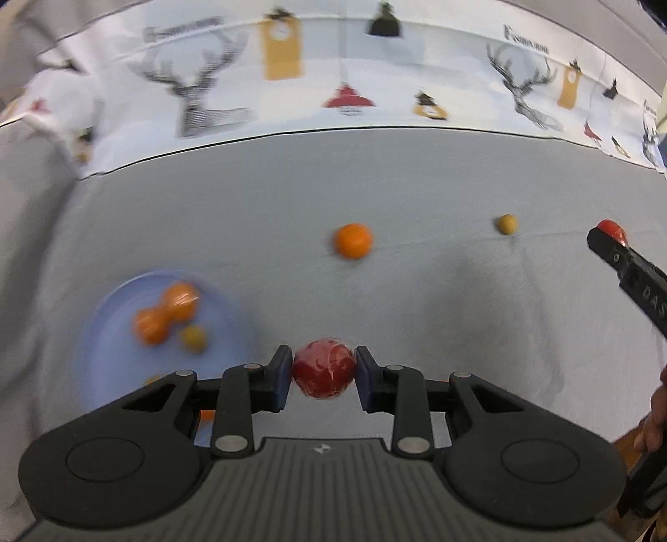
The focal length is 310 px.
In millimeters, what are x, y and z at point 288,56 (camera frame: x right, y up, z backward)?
(-59, 357, -403)

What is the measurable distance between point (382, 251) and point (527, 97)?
0.509 meters

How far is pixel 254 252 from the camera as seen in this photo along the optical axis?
1.085 ft

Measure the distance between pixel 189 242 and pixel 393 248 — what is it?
23.2 centimetres

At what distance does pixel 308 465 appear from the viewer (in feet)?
0.177

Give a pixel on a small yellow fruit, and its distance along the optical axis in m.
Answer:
(193, 338), 0.270 m

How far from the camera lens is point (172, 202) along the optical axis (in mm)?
358

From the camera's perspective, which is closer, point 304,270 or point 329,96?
point 304,270

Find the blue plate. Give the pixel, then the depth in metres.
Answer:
[125, 300], 0.284 metres

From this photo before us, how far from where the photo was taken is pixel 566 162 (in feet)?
1.374

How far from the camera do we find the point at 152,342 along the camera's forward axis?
268mm

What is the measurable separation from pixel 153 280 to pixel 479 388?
30.9 cm

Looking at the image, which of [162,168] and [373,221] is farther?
[162,168]

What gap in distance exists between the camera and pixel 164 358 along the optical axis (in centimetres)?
27.3

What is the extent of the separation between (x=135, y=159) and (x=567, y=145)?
31.33 inches

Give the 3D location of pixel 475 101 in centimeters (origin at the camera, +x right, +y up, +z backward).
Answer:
(27.6, 32.4, -45.2)

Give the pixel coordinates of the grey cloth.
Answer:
[292,188]

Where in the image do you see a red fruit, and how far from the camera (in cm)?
[324, 369], 12.9 cm

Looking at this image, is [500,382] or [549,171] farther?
[549,171]

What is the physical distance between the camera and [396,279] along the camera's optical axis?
12.67 inches

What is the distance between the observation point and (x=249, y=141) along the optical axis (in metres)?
0.406
